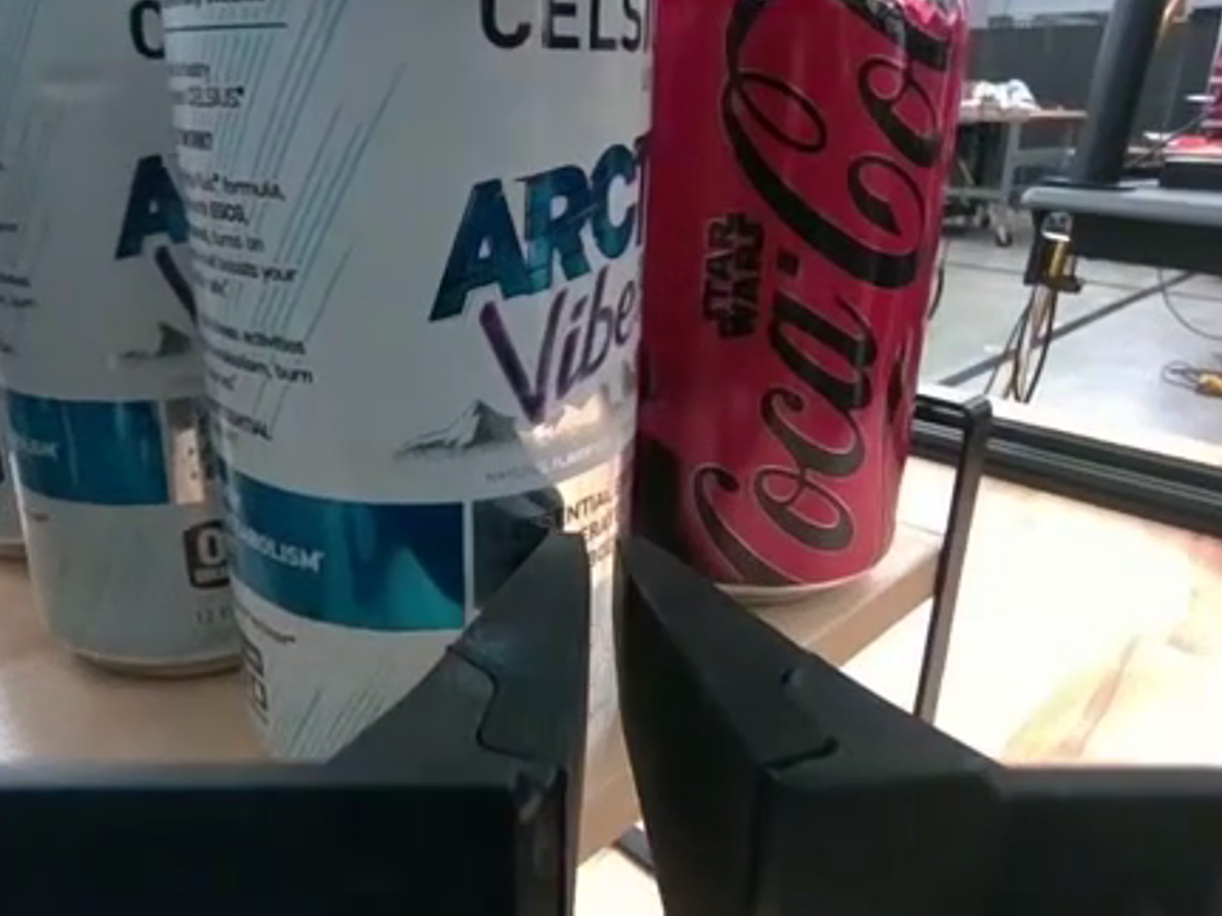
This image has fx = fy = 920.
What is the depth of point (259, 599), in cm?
12.1
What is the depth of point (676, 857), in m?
0.079
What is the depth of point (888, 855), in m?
0.043
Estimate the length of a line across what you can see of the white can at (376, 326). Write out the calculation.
Physical span ≈ 5.3 cm
Endpoints: (208, 326), (636, 326)
Apparent span = 636 - 208 = 428 px
